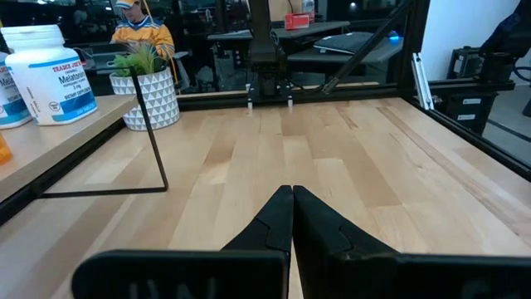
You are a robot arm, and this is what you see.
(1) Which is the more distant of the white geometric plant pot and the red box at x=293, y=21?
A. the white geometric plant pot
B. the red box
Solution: B
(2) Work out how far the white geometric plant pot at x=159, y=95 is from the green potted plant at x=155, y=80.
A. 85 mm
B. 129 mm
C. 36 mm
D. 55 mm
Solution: C
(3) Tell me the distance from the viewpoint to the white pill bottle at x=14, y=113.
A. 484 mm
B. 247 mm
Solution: B
